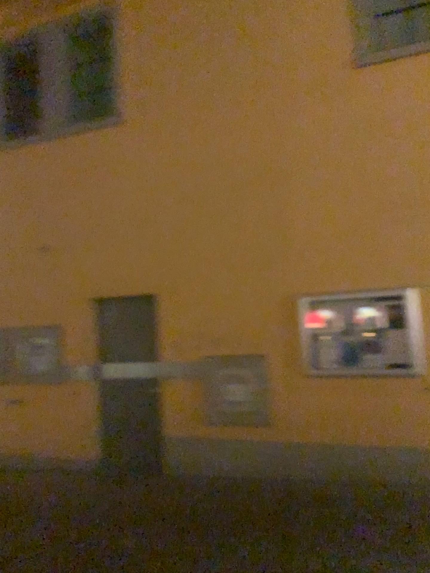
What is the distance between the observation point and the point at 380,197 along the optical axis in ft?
15.3

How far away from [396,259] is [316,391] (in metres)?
1.49

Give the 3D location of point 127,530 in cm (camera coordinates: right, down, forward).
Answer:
(-70, 203, 393)

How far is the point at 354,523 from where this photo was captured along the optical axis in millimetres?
3693

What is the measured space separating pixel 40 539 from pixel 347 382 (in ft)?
9.78

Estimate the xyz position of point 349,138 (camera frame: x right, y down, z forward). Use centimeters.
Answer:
(135, -141, 482)

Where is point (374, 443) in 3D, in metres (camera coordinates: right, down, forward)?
(1.50, 1.52, 4.53)

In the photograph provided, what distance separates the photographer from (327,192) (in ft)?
15.9

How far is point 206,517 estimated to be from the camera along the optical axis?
4070 mm

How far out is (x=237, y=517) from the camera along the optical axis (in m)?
4.01

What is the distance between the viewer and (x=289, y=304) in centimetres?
491

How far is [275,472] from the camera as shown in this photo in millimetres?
4863

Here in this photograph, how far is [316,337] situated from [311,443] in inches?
40.7

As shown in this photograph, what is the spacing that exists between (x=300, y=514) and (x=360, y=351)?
5.16ft

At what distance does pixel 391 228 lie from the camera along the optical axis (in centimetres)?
461

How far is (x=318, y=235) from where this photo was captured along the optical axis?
191 inches
